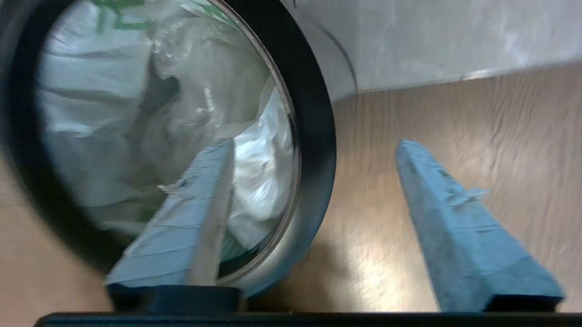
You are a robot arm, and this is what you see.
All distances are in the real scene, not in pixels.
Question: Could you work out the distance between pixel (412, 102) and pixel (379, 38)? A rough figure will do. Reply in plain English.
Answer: The distance is about 0.10 m.

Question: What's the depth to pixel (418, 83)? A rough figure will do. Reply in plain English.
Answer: Close to 0.42 m.

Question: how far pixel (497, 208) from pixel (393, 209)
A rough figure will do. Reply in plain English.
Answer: Best guess: 0.15 m.

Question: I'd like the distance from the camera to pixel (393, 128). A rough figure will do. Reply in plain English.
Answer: Close to 0.44 m.

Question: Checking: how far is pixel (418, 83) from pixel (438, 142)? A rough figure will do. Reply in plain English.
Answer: Looks like 0.09 m.

